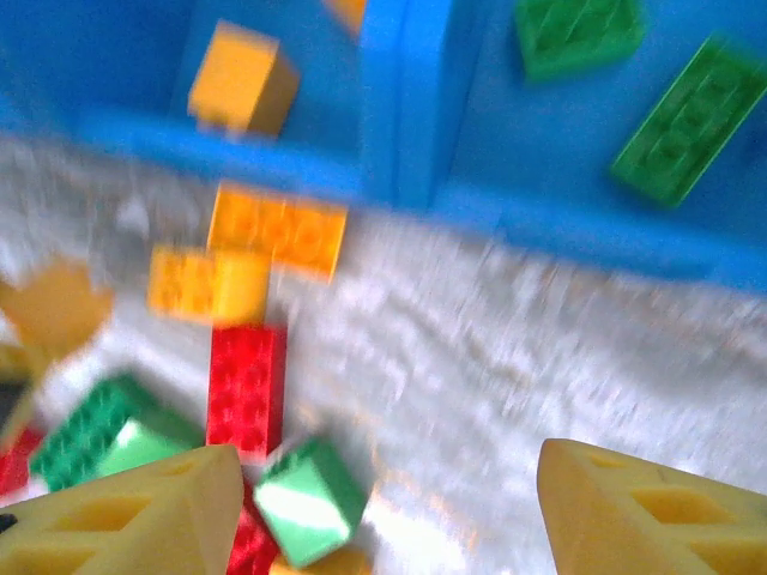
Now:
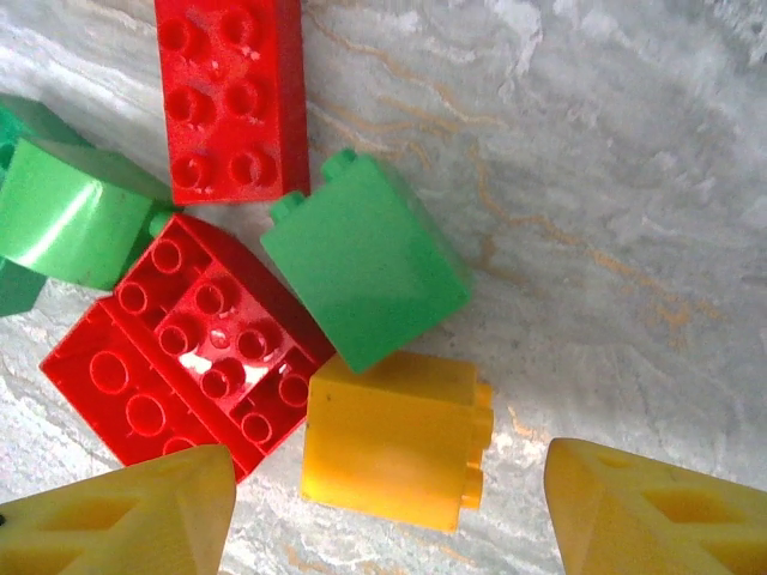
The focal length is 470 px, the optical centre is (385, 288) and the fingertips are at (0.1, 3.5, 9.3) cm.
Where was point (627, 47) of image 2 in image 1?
[449, 393]
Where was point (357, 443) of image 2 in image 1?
out of view
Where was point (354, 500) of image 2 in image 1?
out of view
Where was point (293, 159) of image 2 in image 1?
[273, 435]
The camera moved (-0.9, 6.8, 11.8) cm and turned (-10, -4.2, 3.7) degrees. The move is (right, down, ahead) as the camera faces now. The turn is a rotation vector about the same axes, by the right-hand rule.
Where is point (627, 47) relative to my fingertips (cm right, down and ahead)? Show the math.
In image 1: (449, 393)
Lens distortion: small
Without the rotation = (449, 393) rotated by (10, 4.2, -3.7) degrees = (487, 305)
Parallax in y = 305 - 47 = 258 px
Pixels from centre = 305 - 288 = 17 px
Depth = (focal length · move down - pixels from centre · move ahead) / parallax = (470 · 6.8 - 17 · 11.8) / 258 = (3196 - 200.6) / 258 = 2995.4 / 258 = 11.6 cm
Right of the camera = (x - centre x) · depth / focal length = (627 - 385) · 11.6 / 470 = 6.0 cm
Down from the camera = (y - centre y) · depth / focal length = (47 - 288) · 11.6 / 470 = -5.9 cm
Offset = (right, down, depth) - fingertips = (6.0, -5.9, 11.6) - (0.1, 3.5, 9.3) = (5.9, -9.4, 2.3) cm
Would the fingertips close on that exact spot? no
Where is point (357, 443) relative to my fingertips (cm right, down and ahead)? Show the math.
In image 1: out of view, so can't triangulate
Estimated depth ≈ 10.7 cm
Right of the camera = (x - centre x) · depth / focal length = (357 - 385) · 10.7 / 470 = -0.6 cm
Down from the camera = (y - centre y) · depth / focal length = (443 - 288) · 10.7 / 470 = 3.5 cm
Offset = (right, down, depth) - fingertips = (-0.6, 3.5, 10.7) - (0.1, 3.5, 9.3) = (-0.7, 0.0, 1.4) cm
Would the fingertips close on that exact spot? maybe
